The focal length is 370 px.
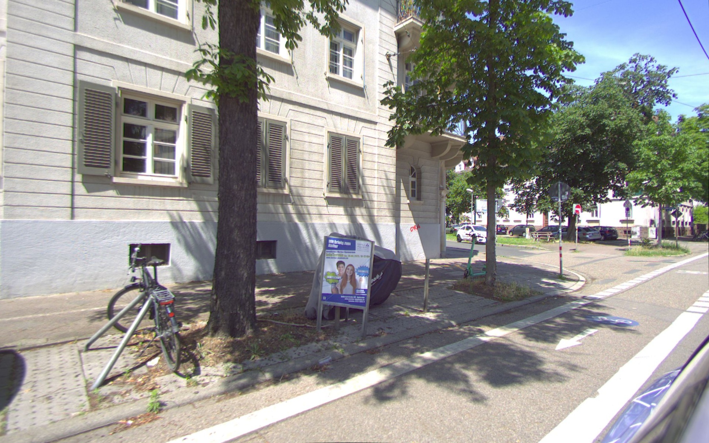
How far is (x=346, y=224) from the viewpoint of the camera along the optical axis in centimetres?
1085

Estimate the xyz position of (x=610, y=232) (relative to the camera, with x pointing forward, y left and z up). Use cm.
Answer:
(3563, -2535, -139)

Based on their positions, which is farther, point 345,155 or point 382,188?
point 382,188

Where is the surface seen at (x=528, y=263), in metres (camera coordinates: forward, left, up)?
(13.77, -6.72, -1.68)

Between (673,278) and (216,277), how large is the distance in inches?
483

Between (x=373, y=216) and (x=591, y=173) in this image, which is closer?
(x=373, y=216)

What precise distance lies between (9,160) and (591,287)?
1239 centimetres

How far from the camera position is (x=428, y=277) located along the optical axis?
9.37m

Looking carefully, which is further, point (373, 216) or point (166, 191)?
point (373, 216)

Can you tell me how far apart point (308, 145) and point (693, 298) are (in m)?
9.22

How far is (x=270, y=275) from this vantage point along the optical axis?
8752 mm

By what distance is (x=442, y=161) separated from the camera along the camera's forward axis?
598 inches

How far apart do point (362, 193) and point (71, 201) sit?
23.5ft

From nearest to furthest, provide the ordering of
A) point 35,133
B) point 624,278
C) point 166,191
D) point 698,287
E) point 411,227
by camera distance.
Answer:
point 35,133 → point 166,191 → point 698,287 → point 624,278 → point 411,227

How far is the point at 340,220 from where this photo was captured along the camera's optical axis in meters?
10.7

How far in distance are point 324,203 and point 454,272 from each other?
4.08 meters

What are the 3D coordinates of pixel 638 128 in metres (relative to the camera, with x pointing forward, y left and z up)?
(25.99, -20.48, 6.06)

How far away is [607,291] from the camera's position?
338 inches

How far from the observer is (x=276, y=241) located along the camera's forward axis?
944cm

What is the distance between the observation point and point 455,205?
40.6 meters

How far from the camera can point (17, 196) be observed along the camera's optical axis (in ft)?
20.4

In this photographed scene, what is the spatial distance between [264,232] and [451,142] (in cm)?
787

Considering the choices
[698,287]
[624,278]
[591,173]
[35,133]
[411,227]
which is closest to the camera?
[35,133]
